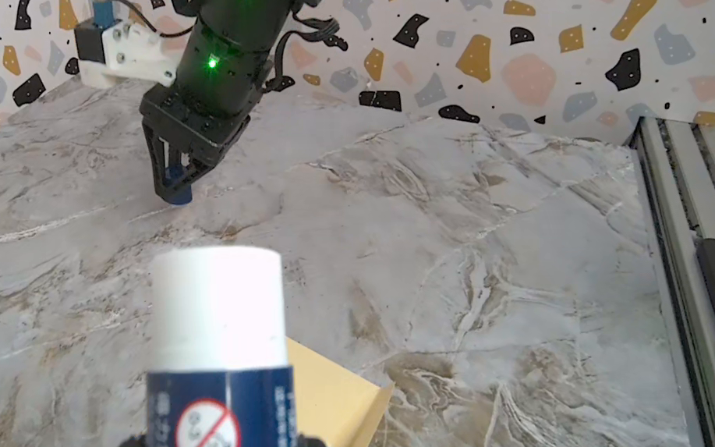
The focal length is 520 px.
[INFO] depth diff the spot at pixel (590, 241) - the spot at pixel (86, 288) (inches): 4.2
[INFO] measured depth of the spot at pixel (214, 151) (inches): 14.1
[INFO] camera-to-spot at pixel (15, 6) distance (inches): 23.2
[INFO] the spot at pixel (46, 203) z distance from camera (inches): 18.5
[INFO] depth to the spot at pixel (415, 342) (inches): 15.7
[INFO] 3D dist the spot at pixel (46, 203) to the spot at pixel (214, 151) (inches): 9.4
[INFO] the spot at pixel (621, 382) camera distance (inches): 15.6
